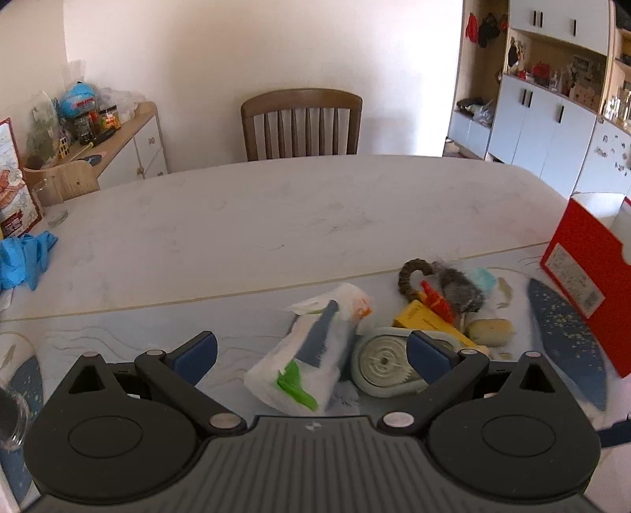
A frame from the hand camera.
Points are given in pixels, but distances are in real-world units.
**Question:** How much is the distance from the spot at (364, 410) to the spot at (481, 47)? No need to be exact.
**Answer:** It comes to 3.29 meters.

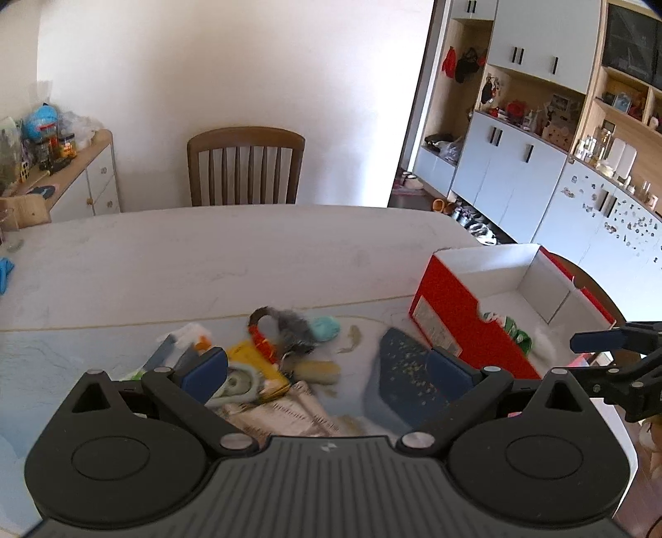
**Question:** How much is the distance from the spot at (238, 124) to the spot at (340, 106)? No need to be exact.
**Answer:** It comes to 0.42 meters.

